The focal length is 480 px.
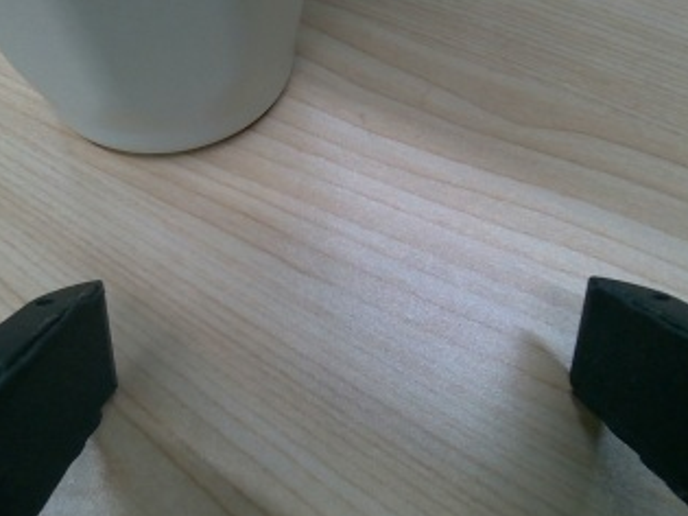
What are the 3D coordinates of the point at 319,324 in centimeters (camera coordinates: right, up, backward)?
(-0.5, -1.4, -10.1)

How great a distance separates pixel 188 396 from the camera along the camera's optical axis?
92 mm

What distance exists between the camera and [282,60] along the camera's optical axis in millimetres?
117

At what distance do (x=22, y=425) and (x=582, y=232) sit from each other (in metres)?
0.117

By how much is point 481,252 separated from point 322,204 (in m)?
0.039

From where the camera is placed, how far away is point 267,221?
0.112 meters

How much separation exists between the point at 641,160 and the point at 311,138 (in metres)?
0.085

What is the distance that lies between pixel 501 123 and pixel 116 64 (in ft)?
0.316

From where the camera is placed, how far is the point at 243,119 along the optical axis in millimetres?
118

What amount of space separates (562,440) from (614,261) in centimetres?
4.4

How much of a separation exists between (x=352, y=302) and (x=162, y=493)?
0.052m

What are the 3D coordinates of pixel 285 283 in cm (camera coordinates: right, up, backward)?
(-1.3, -0.6, -10.5)

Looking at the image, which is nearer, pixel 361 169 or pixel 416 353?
pixel 416 353

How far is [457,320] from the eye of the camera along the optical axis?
105mm

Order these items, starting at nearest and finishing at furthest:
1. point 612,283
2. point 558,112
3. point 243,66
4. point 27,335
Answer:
point 27,335 → point 612,283 → point 243,66 → point 558,112

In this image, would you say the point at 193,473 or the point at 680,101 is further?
the point at 680,101

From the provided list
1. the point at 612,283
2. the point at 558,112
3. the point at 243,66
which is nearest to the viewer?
the point at 612,283

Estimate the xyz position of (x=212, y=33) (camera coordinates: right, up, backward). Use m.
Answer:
(-0.026, 0.044, -0.091)

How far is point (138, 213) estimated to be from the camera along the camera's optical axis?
11.0cm

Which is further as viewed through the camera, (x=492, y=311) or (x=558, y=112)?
(x=558, y=112)

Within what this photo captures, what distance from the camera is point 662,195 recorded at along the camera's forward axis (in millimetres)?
125

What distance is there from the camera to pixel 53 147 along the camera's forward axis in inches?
4.57

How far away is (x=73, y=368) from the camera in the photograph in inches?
2.52
